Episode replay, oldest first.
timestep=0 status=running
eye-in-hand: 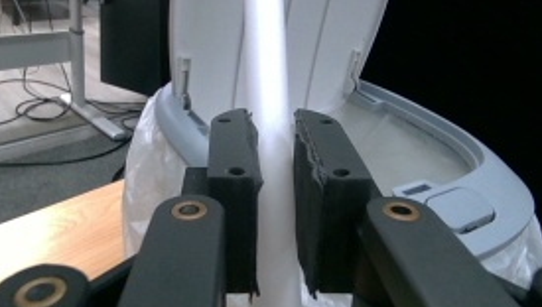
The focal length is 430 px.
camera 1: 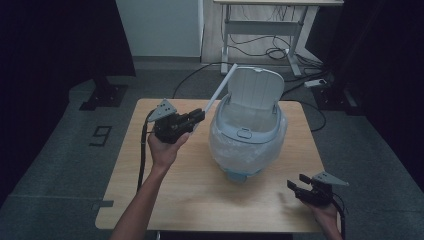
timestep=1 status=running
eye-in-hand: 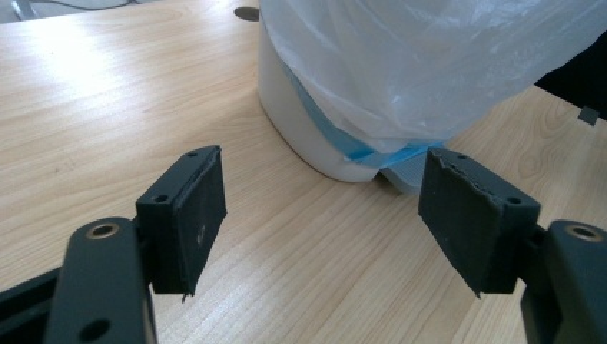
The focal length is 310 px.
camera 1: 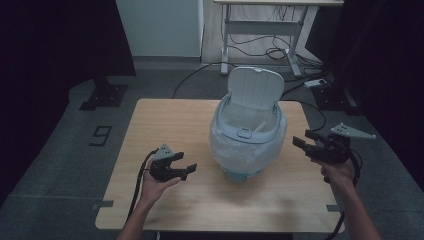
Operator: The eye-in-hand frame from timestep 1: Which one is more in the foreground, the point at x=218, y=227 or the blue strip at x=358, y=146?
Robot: The point at x=218, y=227.
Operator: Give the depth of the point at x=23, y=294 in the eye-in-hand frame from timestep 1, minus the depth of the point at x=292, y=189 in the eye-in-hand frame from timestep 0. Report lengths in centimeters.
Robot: -5.0 centimetres.
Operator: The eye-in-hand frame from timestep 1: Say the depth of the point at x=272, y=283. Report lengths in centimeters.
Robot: 19.9 centimetres.
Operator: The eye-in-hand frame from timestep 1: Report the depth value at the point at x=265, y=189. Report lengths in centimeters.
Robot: 24.7 centimetres.
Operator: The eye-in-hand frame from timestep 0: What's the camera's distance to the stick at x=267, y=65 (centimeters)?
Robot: 12.8 centimetres.
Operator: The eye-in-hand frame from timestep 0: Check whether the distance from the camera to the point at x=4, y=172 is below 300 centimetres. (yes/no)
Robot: Yes.
